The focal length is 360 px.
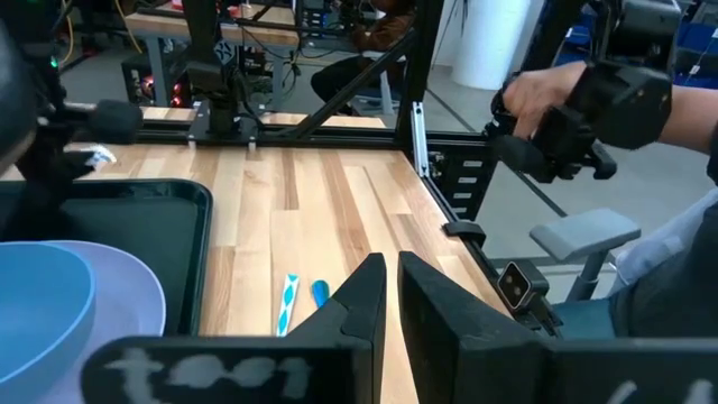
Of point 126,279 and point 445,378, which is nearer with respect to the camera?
point 445,378

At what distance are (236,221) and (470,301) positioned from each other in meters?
0.480

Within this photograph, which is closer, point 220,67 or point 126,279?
point 126,279

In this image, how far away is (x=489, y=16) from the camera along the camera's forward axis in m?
4.273

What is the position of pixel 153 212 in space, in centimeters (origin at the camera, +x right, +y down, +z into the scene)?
(-28.6, 0.9, 49.6)

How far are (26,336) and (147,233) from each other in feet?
0.555

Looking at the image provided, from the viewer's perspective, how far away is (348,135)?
781 mm

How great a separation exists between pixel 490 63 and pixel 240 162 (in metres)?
4.630

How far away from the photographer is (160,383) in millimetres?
35

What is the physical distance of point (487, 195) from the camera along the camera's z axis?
8.480 ft

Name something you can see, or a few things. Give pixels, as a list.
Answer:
- person [673, 258]

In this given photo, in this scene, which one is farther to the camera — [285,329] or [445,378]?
[285,329]

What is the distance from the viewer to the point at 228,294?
0.401 metres

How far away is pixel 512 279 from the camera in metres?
0.431

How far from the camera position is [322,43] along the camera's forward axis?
6.719ft

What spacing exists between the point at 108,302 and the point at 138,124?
0.182 meters

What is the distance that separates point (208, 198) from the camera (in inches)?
20.22

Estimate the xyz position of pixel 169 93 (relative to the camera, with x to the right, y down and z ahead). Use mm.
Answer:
(-1166, -684, 2201)
